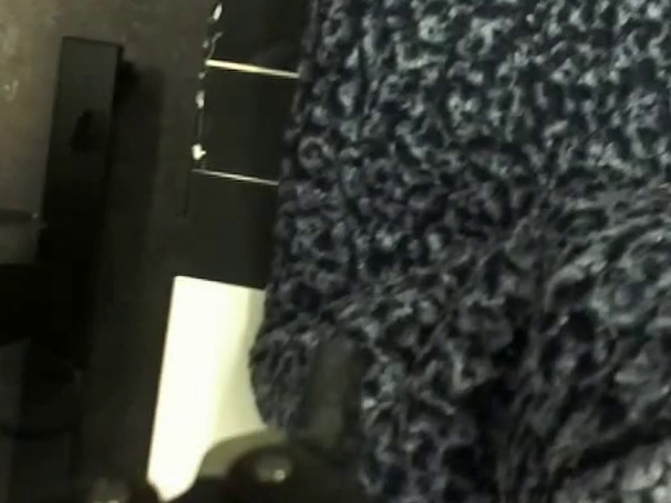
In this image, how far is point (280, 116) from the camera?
0.43 m

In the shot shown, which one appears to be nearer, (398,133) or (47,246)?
(398,133)

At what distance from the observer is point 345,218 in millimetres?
386

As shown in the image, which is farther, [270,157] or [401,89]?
[270,157]

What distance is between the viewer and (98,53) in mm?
1218

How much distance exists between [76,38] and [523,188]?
988 millimetres

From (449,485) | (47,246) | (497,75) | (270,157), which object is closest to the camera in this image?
(449,485)

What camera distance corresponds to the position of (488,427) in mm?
297

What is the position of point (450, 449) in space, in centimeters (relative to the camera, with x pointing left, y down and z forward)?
(-3.7, 6.2, 29.6)

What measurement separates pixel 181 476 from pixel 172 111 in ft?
2.85

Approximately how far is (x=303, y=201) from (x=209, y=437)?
129mm

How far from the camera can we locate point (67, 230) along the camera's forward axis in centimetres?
122.6

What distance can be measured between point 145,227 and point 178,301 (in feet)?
2.74

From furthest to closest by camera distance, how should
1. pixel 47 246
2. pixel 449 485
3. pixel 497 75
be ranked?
pixel 47 246, pixel 497 75, pixel 449 485

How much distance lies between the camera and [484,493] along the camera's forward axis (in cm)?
29.9

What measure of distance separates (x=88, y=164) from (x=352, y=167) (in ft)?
2.96

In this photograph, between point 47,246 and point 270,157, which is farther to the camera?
point 47,246

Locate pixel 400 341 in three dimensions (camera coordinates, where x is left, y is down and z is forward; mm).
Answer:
(-23, 32, 332)

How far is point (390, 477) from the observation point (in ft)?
0.98

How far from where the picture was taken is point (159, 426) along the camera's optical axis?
450mm

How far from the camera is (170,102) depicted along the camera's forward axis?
4.129 feet

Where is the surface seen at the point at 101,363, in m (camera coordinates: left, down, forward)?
(0.300, 0.145, 1.261)

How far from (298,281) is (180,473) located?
0.393ft
